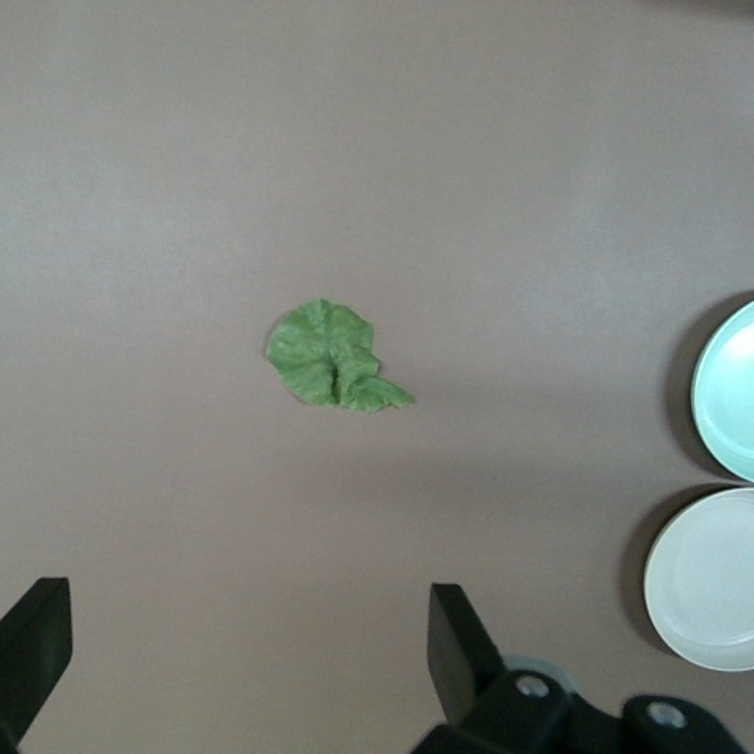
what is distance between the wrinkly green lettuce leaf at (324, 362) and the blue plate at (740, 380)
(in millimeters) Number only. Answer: 418
